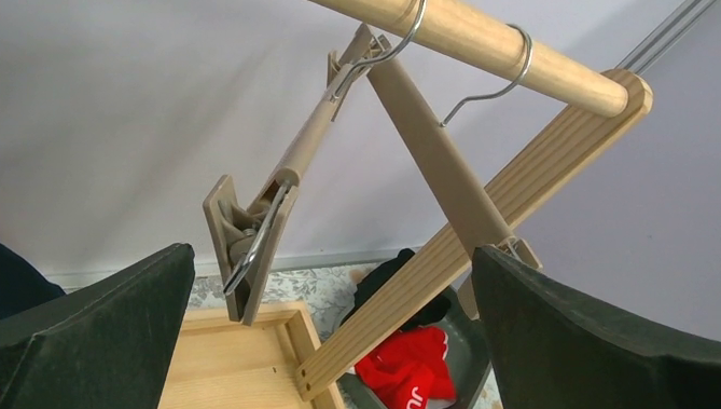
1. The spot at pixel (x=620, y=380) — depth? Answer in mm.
Approx. 73 mm.
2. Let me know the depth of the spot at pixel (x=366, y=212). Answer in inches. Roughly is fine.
Approx. 35 in.
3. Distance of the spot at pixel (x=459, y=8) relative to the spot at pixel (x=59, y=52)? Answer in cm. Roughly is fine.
Approx. 36 cm.
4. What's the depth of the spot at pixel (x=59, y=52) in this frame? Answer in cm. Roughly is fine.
Approx. 39 cm.
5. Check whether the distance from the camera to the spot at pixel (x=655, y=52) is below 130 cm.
Yes.
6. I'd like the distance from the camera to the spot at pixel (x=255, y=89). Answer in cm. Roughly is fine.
Approx. 53 cm.
